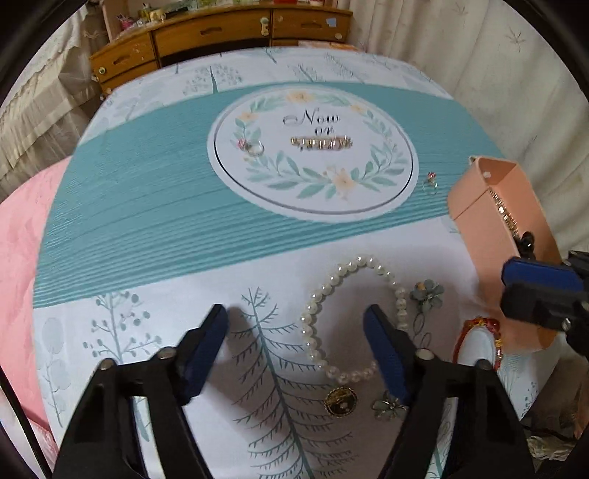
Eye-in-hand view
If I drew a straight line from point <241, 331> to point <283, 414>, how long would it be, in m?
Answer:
0.055 m
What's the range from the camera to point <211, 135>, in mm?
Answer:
184 mm
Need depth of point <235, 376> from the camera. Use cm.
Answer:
11.1 cm
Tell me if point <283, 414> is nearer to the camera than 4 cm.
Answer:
No
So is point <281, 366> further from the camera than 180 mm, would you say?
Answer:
No
